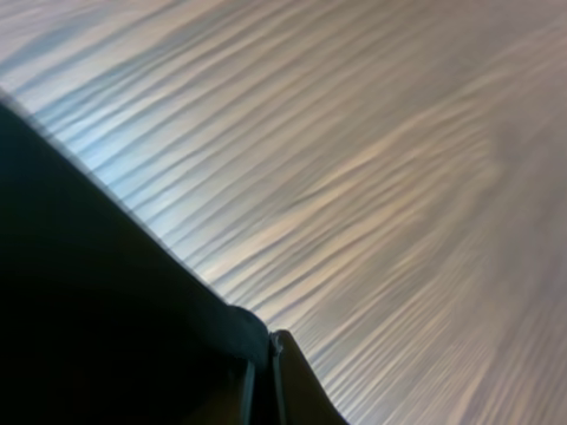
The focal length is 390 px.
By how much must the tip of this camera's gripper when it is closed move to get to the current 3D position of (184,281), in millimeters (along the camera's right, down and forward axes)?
(-38, -3, 74)

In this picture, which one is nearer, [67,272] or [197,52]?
[67,272]

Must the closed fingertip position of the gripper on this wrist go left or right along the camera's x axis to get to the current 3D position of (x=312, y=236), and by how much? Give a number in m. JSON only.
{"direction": "right", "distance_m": 0.021}

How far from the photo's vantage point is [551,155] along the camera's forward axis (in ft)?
1.084

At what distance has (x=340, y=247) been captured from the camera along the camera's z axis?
214 millimetres

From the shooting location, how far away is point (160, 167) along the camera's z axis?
17.1cm

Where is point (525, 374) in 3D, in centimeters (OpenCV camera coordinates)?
(16.9, 11.4, 27.6)

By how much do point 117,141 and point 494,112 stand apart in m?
0.274

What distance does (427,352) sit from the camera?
0.770ft

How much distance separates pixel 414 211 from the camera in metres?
0.245

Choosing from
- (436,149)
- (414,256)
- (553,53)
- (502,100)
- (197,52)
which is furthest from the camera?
(553,53)

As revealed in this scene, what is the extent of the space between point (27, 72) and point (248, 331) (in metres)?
0.147

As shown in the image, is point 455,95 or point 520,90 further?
point 520,90

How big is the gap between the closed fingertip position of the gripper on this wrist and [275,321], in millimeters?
97

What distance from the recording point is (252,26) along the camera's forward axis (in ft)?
0.670

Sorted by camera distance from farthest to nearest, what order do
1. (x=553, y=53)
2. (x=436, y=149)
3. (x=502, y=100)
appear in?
(x=553, y=53)
(x=502, y=100)
(x=436, y=149)

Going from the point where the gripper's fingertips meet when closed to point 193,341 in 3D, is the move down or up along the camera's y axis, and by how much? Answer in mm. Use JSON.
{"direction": "down", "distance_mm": 23}

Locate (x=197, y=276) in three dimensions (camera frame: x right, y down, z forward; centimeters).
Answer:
(-3.9, 2.9, 17.3)

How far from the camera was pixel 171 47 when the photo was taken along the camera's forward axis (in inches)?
7.13

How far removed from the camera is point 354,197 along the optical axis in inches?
8.77

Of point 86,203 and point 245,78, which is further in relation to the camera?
point 245,78

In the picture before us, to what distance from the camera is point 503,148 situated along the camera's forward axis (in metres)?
0.300

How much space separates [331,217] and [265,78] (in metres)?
0.083

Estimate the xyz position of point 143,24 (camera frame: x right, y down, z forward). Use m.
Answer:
(-0.066, -0.088, 0.176)

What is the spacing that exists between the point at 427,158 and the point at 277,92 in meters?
0.113

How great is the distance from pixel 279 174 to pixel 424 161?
0.360ft

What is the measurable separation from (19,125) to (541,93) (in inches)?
15.04
